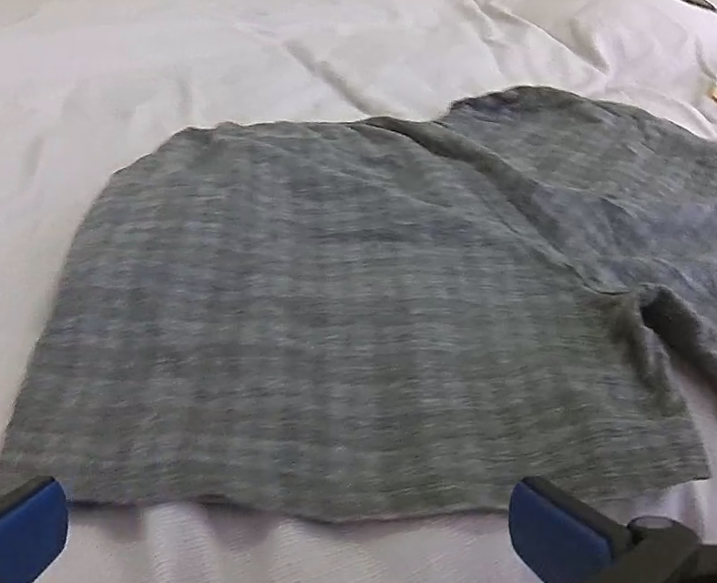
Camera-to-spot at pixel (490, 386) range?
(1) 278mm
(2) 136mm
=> 1
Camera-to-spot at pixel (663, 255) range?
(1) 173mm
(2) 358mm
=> 2
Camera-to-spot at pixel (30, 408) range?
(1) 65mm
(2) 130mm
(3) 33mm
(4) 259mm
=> 4
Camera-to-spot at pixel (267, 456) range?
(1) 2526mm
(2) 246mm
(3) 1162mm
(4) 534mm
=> 2
